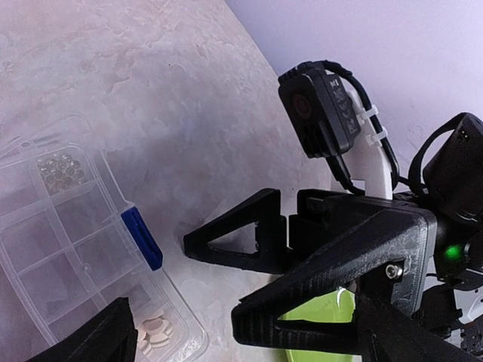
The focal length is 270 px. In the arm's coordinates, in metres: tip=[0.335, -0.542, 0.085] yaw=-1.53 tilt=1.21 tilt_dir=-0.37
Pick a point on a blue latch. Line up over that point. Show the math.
Blue latch: at (131, 216)
Going straight down, the gripper lands at: (245, 313)
Offset right in the image: about -0.025 m
Offset up in the image: about 0.056 m
Image right, in the arm's axes = (cos(yaw), sin(yaw)) = (cos(-1.53), sin(-1.53)) = (0.041, -0.999)
Image up, in the arm's axes = (-sin(yaw), cos(yaw)) = (0.999, 0.041)
Move = offset right * image right + offset up * image up = -0.025 * (0.041, -0.999) + 0.056 * (0.999, 0.041) = (0.055, 0.027) m
New position = tip + move = (0.335, -0.542) + (0.055, 0.027) = (0.390, -0.515) m
Distance to move = sqrt(0.055^2 + 0.027^2) = 0.061 m
Already lined up (within 0.02 m)? 0.061 >= 0.02, so no
